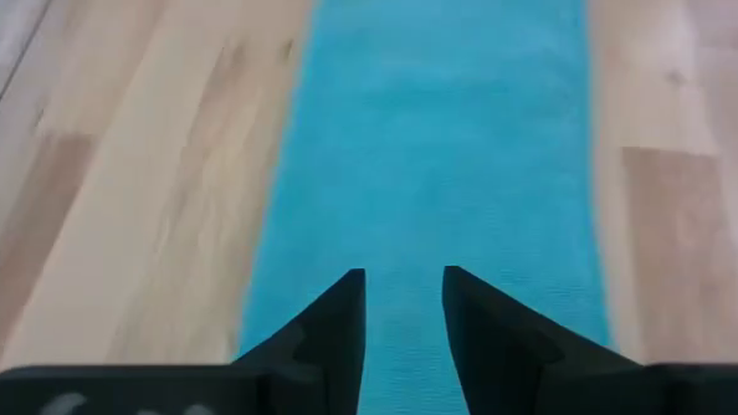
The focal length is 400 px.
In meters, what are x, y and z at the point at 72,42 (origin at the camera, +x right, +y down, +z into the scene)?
(-0.170, -0.095, 0.229)

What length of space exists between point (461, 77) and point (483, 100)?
0.060 feet

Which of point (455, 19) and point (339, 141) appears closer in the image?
point (339, 141)

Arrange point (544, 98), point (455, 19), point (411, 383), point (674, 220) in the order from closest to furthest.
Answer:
point (411, 383) < point (674, 220) < point (544, 98) < point (455, 19)

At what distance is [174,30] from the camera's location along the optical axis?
234mm

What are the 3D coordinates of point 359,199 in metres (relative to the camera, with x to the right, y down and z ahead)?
(-0.004, -0.004, 0.190)

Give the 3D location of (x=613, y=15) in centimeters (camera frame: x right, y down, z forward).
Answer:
(14.6, -11.5, 24.1)

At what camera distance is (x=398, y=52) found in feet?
0.74

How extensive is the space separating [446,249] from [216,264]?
10.2cm

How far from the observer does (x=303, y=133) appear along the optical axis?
0.20 m

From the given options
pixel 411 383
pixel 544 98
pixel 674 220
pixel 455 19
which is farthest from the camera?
pixel 455 19

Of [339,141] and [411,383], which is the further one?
[339,141]

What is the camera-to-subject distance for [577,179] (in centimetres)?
19.5

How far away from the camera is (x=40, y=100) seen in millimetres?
212

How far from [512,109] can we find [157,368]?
210mm

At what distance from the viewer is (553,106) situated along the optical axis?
21.3 cm

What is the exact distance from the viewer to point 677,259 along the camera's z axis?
7.05 inches

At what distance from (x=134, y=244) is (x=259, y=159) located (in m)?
0.07

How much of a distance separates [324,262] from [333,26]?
0.14 m

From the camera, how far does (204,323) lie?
165 millimetres

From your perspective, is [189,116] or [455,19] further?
[455,19]

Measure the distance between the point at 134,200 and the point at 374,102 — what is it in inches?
5.02

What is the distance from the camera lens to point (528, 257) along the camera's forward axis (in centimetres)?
17.8
